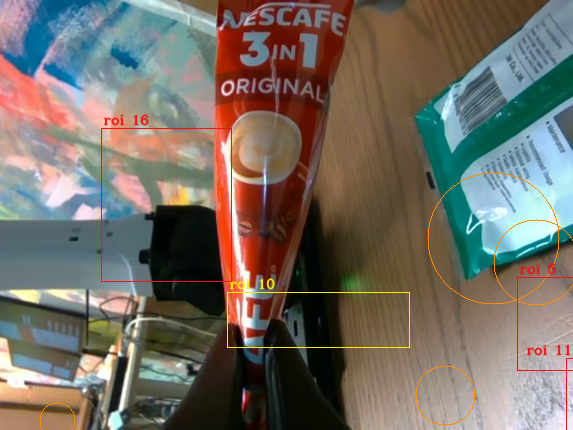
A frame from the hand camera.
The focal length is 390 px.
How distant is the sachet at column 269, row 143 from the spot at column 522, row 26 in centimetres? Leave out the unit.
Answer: 24
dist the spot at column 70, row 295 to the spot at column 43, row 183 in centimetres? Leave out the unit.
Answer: 47
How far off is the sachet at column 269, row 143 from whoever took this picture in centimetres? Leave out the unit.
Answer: 9
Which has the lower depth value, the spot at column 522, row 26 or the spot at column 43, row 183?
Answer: spot at column 522, row 26
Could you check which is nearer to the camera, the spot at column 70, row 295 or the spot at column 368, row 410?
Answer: spot at column 368, row 410
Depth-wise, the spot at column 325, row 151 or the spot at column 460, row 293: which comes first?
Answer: spot at column 460, row 293
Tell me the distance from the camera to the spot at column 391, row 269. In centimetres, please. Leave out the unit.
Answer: 32
